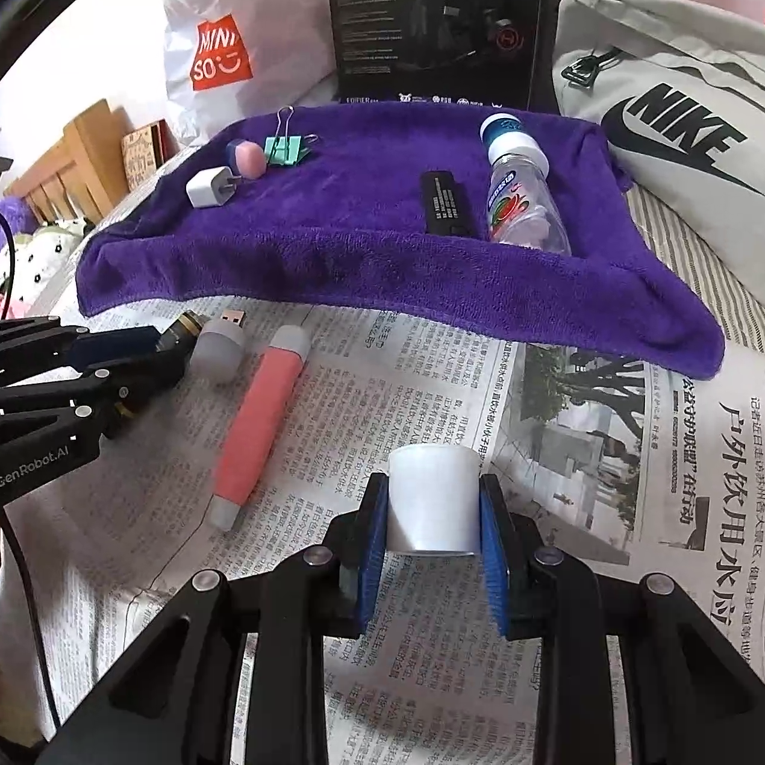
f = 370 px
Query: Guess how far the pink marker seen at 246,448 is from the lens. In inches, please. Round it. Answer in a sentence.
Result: The pink marker seen at 246,448 is at a depth of 5 in.
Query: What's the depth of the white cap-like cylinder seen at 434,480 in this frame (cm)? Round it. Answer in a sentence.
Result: The white cap-like cylinder seen at 434,480 is at a depth of 10 cm.
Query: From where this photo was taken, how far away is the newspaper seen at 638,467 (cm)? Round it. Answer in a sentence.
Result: The distance between the lens and the newspaper seen at 638,467 is 13 cm.
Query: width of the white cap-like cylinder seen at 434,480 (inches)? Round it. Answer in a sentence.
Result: The width of the white cap-like cylinder seen at 434,480 is 1 in.
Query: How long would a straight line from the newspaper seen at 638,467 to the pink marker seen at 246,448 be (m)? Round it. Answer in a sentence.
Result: The direct distance between the newspaper seen at 638,467 and the pink marker seen at 246,448 works out to 0.15 m.
